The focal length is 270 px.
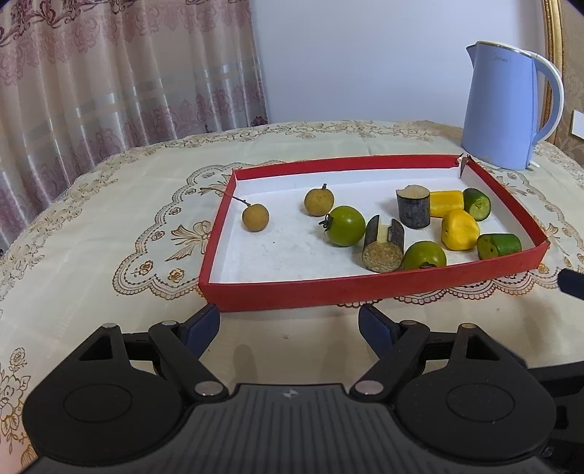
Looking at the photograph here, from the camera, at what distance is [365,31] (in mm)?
866

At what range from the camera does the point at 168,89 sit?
82.1 centimetres

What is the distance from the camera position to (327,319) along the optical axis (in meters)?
0.191

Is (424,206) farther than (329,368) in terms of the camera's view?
Yes

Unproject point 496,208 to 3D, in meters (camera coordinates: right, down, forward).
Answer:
(0.248, -0.042, 0.258)

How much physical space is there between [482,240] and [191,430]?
0.253m

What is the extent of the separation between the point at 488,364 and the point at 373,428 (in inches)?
1.66

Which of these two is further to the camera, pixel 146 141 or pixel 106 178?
pixel 146 141

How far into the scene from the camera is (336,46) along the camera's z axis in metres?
0.955

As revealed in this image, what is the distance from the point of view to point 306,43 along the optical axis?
0.986 meters

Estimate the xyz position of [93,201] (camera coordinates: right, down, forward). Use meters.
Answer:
(-0.366, -0.076, 0.409)

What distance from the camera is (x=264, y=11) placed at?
0.932 metres

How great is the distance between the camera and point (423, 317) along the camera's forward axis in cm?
18.1

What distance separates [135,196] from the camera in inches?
15.49

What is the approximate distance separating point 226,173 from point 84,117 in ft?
2.286

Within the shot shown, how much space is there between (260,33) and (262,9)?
0.130 meters

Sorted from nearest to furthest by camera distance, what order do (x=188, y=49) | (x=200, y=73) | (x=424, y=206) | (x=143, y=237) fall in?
(x=424, y=206) < (x=143, y=237) < (x=188, y=49) < (x=200, y=73)
